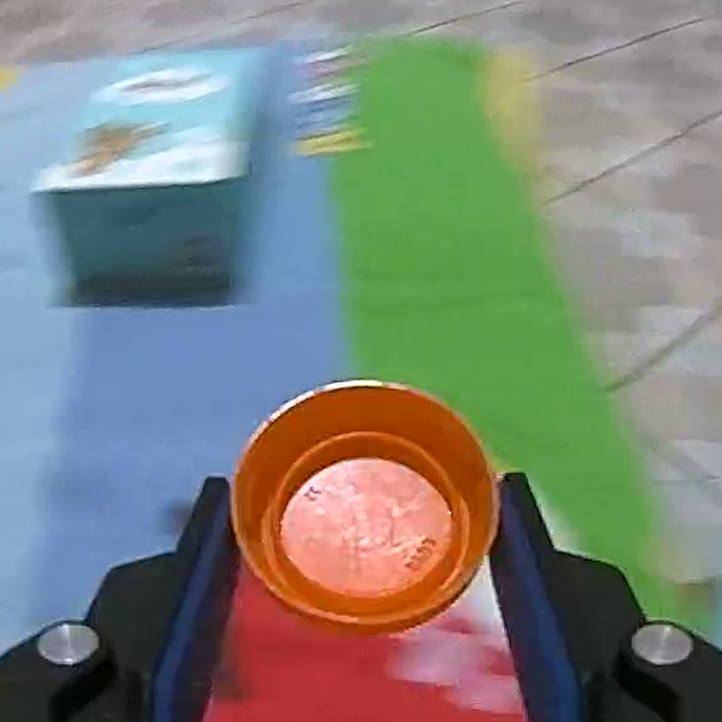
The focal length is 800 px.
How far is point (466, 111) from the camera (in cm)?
39.3
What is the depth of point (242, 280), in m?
0.291
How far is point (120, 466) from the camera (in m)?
0.230
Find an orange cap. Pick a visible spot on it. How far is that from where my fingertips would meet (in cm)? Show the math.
Where the fingertips would meet: at (367, 506), depth: about 12.9 cm
Orange cap: at (361, 503), depth: about 11.8 cm
Forward = object depth - fingertip depth = 11.8 - 12.9 = -1.1 cm
Right of the fingertips: about -0.1 cm
Down from the fingertips: about -0.4 cm
Total distance = sqrt(forward^2 + right^2 + down^2) = sqrt((-1.1)^2 + (-0.1)^2 + (-0.4)^2) = 1.2 cm
